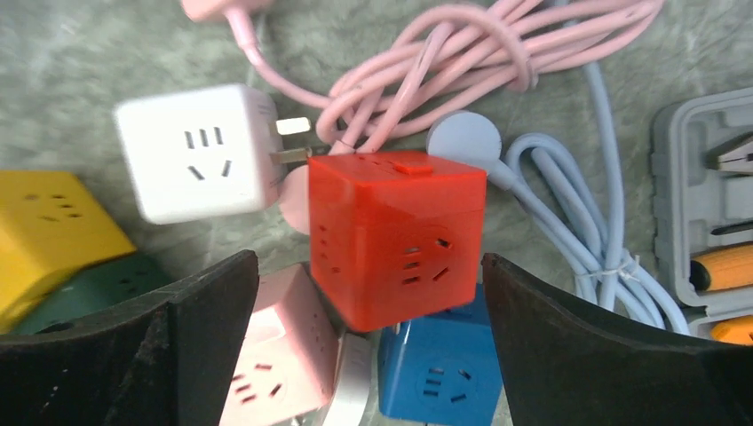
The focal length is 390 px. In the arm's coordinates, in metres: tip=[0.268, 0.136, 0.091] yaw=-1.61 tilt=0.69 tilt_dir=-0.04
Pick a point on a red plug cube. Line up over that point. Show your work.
Red plug cube: at (396, 201)
Going straight down, the gripper lands at: (368, 259)
Offset right in the picture ≈ 0.010 m
Offset up in the picture ≈ 0.023 m
Picture right, in the arm's axes = (cos(yaw), sin(yaw)) = (cos(-1.61), sin(-1.61)) = (-0.039, -0.999)
Picture up, in the arm's axes = (-sin(yaw), cos(yaw)) = (0.999, -0.039)
Move = offset right * picture right + offset up * picture up = 0.010 * (-0.039, -0.999) + 0.023 * (0.999, -0.039) = (0.023, -0.011) m
Goal = tip + move = (0.268, 0.136) + (0.023, -0.011) = (0.291, 0.125) m
Distance to move = sqrt(0.023^2 + (-0.011)^2) = 0.025 m
Lined up before moving (within 0.02 m)? 0.025 >= 0.02, so no
